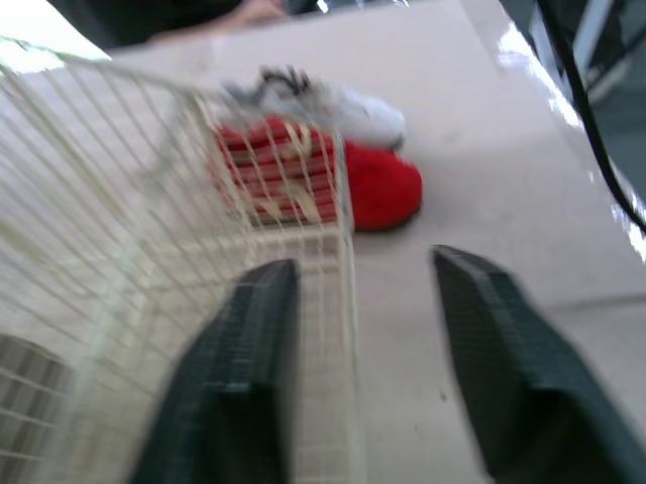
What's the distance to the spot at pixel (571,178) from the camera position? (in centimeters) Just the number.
29.3
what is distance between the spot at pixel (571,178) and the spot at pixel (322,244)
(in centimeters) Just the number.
19.1
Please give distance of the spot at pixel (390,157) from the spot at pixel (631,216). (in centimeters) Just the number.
16.5
